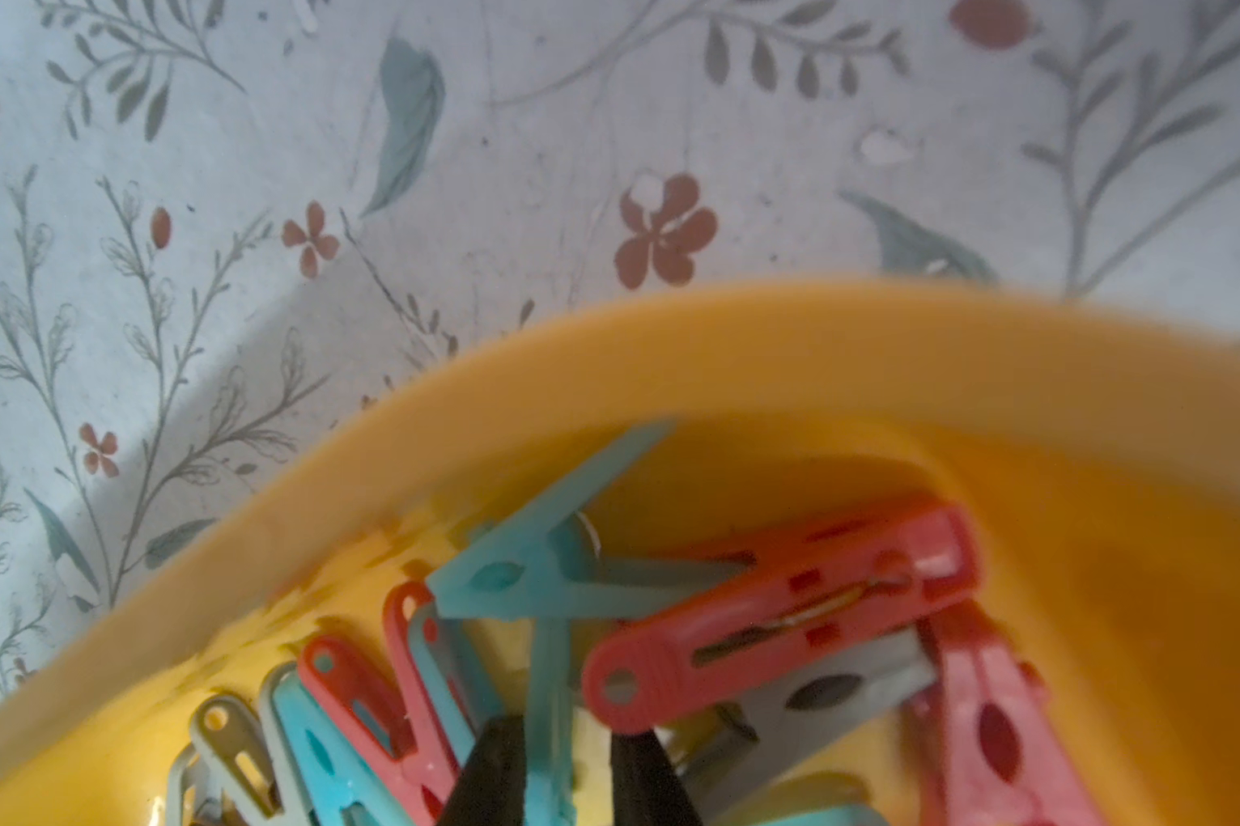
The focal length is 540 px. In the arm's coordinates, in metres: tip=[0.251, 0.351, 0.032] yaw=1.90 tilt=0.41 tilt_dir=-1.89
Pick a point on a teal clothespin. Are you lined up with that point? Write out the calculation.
Teal clothespin: pixel (545, 590)
Spot straight below the gripper: (579, 732)
Gap right in the picture ≈ -0.005 m
Gap up in the picture ≈ 0.027 m
Picture right, in the arm's axes = (cos(yaw), sin(yaw)) = (cos(1.90), sin(1.90)) = (-0.323, 0.946)
Picture up, in the arm's axes = (-sin(yaw), cos(yaw)) = (-0.946, -0.323)
Move = gap right · picture right + gap up · picture up = -0.005 · (-0.323, 0.946) + 0.027 · (-0.946, -0.323) = (-0.024, -0.013) m
Goal = tip + move = (0.251, 0.351) + (-0.024, -0.013) = (0.227, 0.338) m
Length of the move = √((-0.024)² + (-0.013)²) = 0.027 m
Lined up (within 0.02 m)? 0.027 ≥ 0.02, so no
